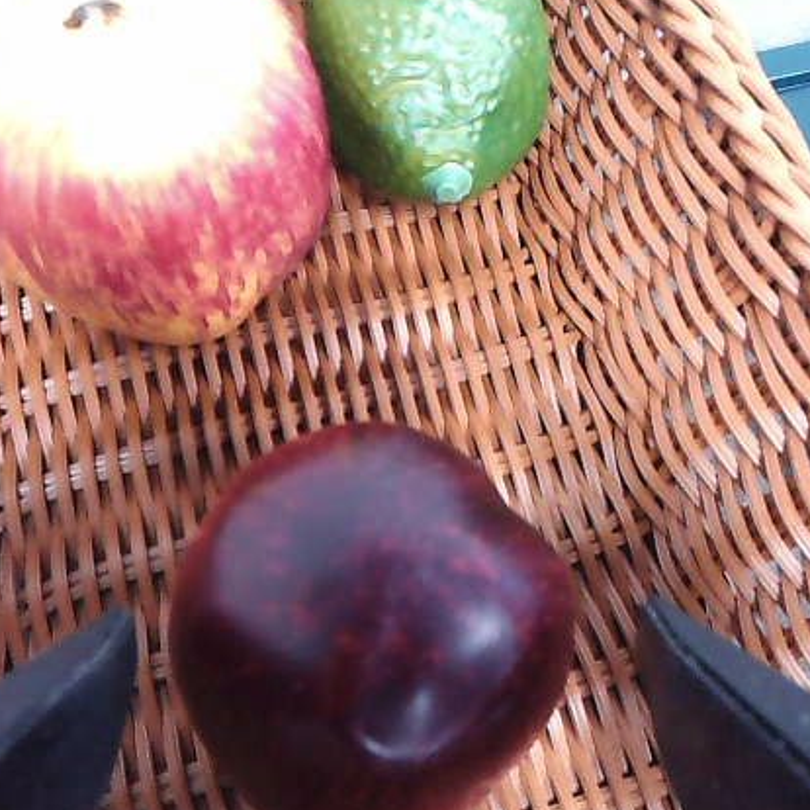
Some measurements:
Query: where's the red-yellow fruit from the tool tip, lateral vertical and depth
In cm, please.
Result: Left by 4.2 centimetres / up by 6.2 centimetres / forward by 4.3 centimetres.
Query: Depth estimate for the plum, please. In cm, please.
Result: 11.5 centimetres.
Query: Q: lateral offset of the plum from the end effector's fingertips. In cm, please.
Result: Left by 0.3 centimetres.
